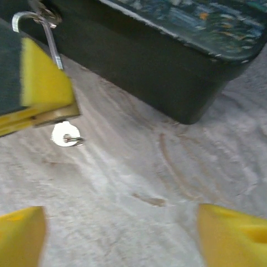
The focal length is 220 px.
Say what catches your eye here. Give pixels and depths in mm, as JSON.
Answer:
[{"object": "tiny silvery metal key", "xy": [64, 135], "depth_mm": 168}]

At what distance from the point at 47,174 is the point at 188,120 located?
0.370 ft

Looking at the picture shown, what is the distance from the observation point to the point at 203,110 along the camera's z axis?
0.490 ft

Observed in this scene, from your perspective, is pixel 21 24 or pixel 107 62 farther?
pixel 21 24

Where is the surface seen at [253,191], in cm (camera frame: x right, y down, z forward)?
(8.4, 4.0, 15.7)

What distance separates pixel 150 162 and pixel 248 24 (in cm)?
10.3

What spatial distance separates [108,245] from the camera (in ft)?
0.483

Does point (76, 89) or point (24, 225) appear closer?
point (24, 225)

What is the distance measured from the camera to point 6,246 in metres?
0.061

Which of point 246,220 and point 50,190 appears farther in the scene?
point 50,190

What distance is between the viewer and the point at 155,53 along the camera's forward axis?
10.9cm

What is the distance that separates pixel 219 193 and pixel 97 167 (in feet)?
0.291

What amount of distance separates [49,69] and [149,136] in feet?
0.291

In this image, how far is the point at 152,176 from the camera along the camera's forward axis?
0.525 feet

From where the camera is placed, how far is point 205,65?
9.8 cm

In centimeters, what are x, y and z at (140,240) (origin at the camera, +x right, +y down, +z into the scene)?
(0.5, 7.3, 14.8)

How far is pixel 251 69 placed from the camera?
18.4 centimetres

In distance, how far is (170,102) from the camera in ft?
0.491
